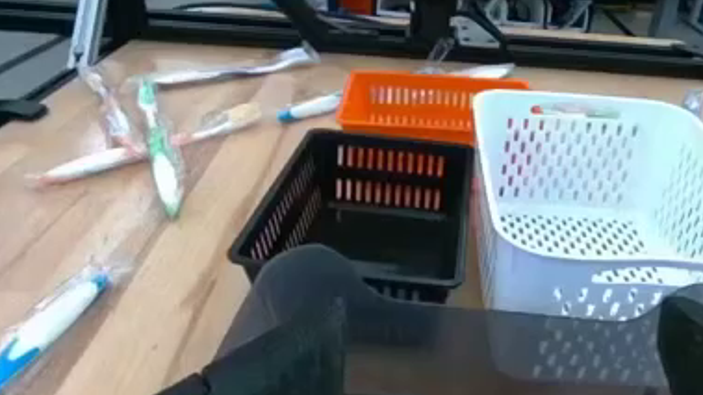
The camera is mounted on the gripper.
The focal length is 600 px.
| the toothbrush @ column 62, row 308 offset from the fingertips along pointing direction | 171 millimetres |
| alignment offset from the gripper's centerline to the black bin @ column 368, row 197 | 63 millimetres to the left, then 79 millimetres down |
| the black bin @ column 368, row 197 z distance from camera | 419 millimetres |
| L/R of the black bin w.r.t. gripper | left |
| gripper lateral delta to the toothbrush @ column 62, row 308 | 205 millimetres to the left |
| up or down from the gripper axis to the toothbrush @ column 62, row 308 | down |
